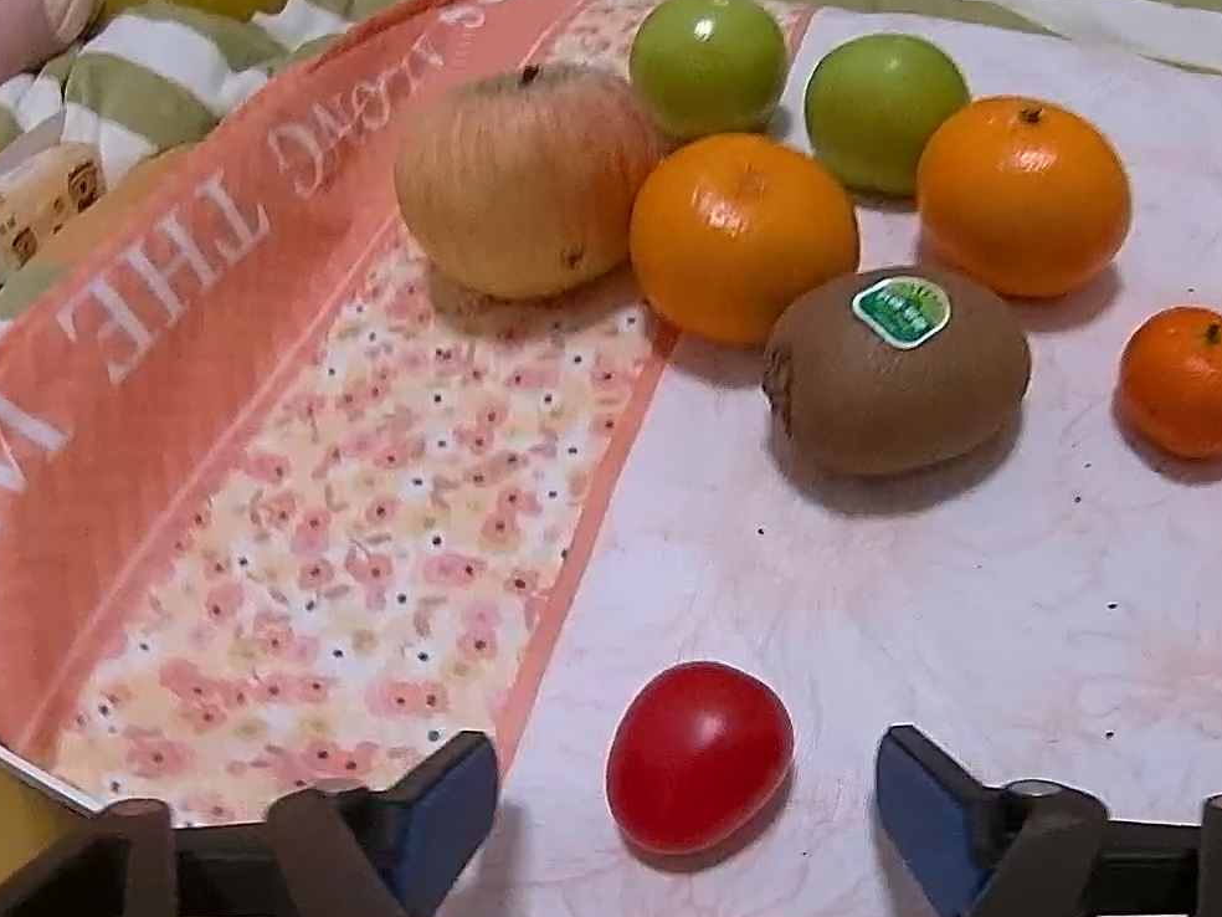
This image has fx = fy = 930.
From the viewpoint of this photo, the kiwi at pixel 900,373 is 7.3 inches away.
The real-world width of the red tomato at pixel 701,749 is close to 1.4 inches.
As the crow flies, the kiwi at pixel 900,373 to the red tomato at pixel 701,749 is 3.4 inches.
